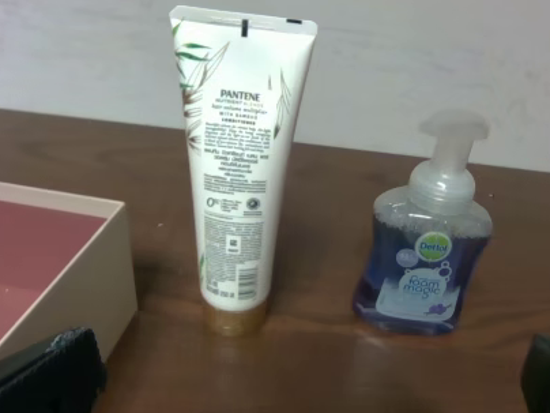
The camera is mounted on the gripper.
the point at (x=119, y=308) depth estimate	0.299 metres
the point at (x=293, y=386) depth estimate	0.285 metres
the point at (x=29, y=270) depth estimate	0.327 metres
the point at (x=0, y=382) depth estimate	0.075 metres
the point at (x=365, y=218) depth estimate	0.464 metres
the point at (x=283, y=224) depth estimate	0.443 metres
